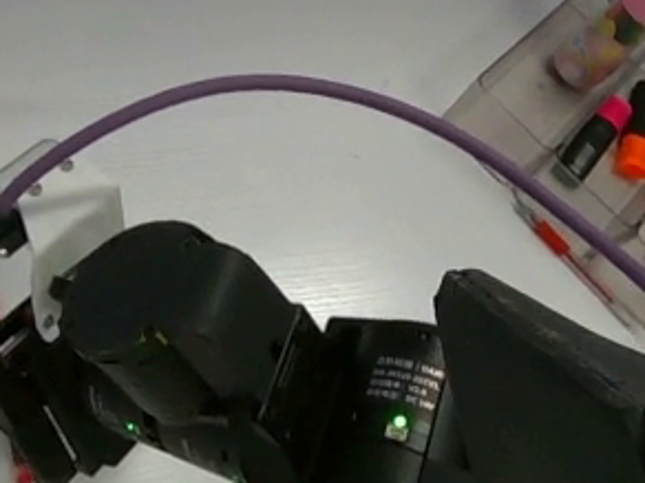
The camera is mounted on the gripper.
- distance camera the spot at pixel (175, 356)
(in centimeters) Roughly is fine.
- 28 cm
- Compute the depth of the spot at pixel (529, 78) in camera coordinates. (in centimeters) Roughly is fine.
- 76 cm
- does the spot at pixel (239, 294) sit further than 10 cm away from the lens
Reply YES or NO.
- YES
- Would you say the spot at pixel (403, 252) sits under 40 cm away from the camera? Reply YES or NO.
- NO
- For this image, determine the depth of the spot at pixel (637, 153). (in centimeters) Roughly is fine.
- 74 cm
